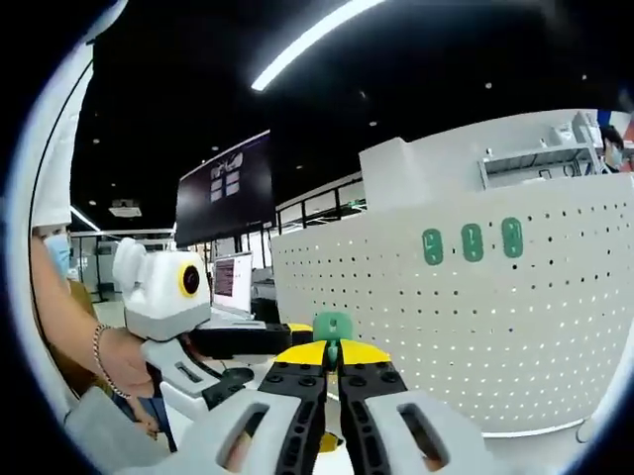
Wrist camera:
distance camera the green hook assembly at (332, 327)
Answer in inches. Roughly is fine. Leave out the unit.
5
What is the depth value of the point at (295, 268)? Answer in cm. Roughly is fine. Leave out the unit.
43
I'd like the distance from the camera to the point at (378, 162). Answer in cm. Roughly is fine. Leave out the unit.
284
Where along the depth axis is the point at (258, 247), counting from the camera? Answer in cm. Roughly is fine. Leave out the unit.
587
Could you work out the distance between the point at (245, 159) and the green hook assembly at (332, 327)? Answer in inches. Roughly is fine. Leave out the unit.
28
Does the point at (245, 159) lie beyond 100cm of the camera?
Nope.
